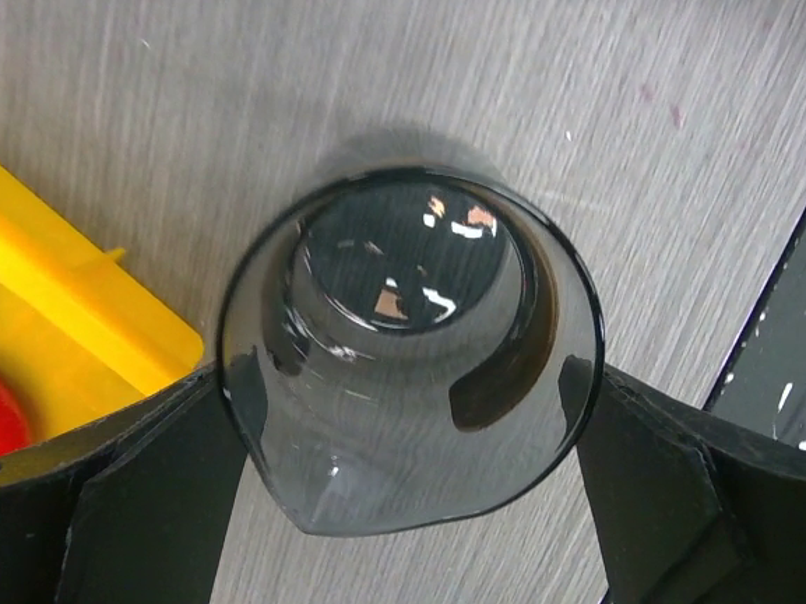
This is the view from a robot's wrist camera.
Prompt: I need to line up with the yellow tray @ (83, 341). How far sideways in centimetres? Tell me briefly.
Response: Roughly 10cm to the left for the yellow tray.

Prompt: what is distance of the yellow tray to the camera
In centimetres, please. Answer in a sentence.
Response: I'd say 17cm.

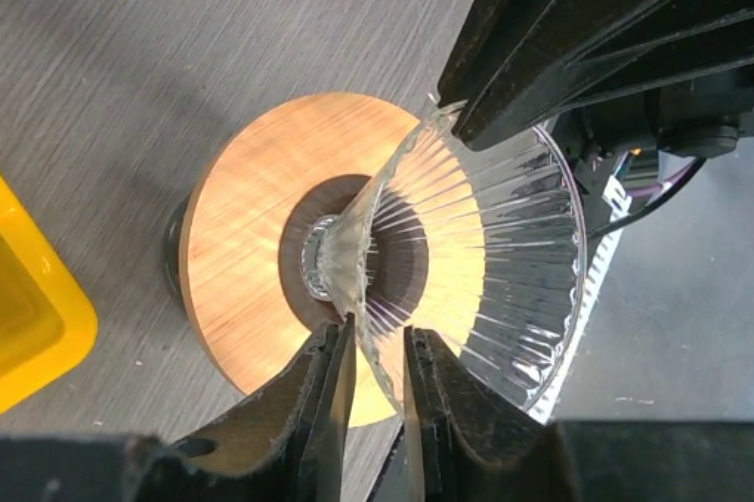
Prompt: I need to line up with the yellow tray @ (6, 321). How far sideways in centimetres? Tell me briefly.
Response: Roughly 17cm to the left for the yellow tray.

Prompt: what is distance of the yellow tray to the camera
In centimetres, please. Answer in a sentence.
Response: I'd say 27cm.

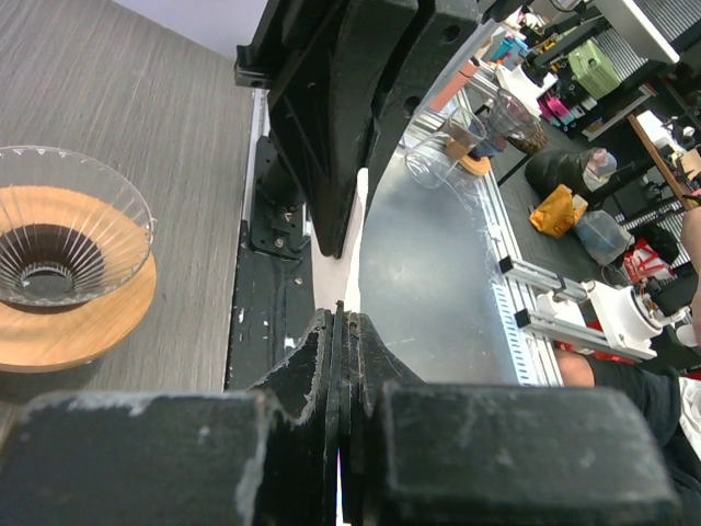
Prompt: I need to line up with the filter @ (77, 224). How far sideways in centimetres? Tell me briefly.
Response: Roughly 16cm to the left for the filter @ (77, 224).

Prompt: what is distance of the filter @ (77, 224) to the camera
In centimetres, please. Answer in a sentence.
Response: I'd say 26cm.

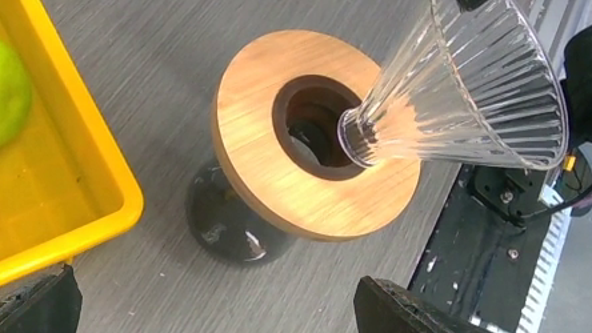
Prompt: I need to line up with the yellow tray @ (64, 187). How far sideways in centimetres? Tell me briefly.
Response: Roughly 11cm to the left for the yellow tray.

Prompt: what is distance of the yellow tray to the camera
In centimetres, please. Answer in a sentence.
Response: I'd say 36cm.

